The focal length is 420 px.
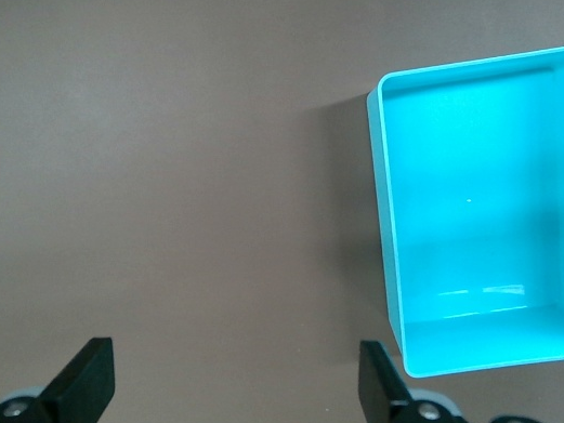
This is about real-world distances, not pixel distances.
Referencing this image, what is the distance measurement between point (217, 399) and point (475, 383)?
1.131 feet

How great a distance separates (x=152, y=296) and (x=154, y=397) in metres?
0.145

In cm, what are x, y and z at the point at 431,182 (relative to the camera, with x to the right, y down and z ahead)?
(18.1, -3.6, 51.4)

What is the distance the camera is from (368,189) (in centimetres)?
51.6

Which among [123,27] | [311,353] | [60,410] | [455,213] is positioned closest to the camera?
[60,410]

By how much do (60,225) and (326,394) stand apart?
41.3 cm

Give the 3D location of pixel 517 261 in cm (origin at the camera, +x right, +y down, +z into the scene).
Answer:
(29.5, 6.2, 53.3)

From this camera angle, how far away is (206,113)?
1.629 feet

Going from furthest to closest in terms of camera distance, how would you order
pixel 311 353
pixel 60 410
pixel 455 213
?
pixel 311 353 > pixel 455 213 > pixel 60 410

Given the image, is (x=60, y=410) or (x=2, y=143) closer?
(x=60, y=410)

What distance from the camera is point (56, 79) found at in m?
0.487

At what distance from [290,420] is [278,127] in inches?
15.46

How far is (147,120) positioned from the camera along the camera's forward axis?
1.633 ft

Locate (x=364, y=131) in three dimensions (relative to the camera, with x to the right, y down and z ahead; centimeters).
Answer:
(9.8, -9.6, 50.3)

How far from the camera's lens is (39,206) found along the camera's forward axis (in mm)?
517

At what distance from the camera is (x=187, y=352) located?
0.556 metres

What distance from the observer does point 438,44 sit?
48.4 cm

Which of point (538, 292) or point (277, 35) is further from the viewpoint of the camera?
point (538, 292)

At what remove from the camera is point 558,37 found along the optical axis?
48.3 cm

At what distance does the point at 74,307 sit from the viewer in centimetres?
54.4

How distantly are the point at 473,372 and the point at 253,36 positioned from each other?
0.512 m

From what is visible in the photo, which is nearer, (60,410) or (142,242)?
(60,410)

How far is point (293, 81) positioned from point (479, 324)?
1.224 feet
